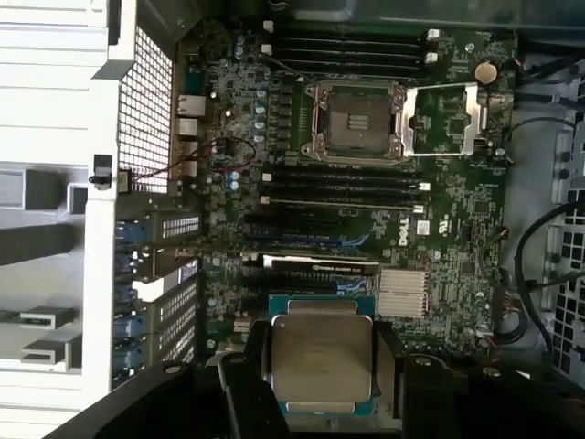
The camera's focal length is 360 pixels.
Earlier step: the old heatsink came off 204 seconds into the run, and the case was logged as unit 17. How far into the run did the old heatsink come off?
204 seconds

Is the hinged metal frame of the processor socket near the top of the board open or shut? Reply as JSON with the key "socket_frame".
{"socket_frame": "open"}

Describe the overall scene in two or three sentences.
The view looks down into a computer case with a green Dell motherboard carrying memory slots, expansion slots and a processor socket. At the bottom, black gripper fingers hold a processor with a metal lid. A white and grey structure fills the left side, and black cables run along the right.

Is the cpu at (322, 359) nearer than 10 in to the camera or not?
Yes

